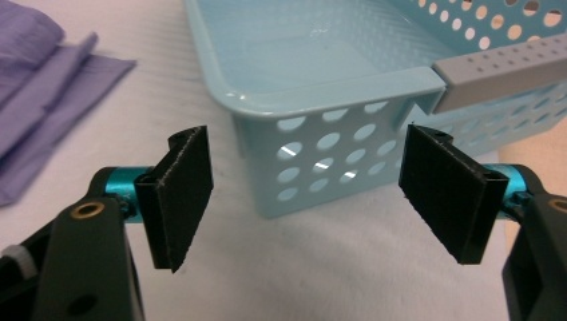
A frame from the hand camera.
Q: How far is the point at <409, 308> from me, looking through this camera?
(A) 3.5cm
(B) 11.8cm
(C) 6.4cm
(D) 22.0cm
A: B
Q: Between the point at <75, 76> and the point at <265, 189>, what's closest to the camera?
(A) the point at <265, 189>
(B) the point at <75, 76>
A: A
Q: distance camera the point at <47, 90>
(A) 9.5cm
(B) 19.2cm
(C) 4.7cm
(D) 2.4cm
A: B
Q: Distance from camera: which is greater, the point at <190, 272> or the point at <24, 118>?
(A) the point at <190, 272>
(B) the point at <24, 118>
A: B
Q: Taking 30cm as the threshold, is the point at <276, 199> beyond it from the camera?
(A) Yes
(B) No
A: B
